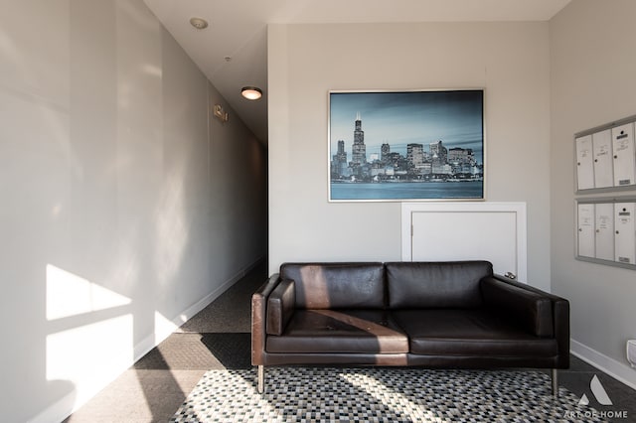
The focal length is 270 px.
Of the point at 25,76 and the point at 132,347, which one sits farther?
the point at 132,347

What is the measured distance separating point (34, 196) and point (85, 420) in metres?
1.31

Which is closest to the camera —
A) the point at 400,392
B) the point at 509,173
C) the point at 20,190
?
the point at 20,190

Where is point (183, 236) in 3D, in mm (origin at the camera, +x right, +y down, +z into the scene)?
(-1501, 282, 3049)

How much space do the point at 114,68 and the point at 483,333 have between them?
3180mm

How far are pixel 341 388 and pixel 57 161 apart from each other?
2244mm

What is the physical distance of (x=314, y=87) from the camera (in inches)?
102

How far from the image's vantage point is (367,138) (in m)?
2.56

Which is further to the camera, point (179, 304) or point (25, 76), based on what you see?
point (179, 304)

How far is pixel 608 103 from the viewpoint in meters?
2.03

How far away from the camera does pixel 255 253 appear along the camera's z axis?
633cm

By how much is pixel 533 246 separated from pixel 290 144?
2.46 metres

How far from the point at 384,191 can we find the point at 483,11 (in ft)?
5.96

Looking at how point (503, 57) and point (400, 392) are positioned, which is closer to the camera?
point (400, 392)

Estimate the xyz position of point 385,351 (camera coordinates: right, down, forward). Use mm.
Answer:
(431, 898, 1759)

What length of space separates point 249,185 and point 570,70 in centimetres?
508

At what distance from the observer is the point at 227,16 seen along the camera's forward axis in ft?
8.13

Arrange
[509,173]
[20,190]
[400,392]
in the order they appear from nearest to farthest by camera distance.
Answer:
[20,190] → [400,392] → [509,173]

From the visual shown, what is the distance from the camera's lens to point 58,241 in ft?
5.18

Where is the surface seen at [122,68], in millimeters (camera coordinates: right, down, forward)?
(-1510, -1110, 2115)

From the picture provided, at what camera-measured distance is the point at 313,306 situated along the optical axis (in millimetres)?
2262

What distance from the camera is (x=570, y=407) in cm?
164

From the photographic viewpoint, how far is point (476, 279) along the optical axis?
228 centimetres
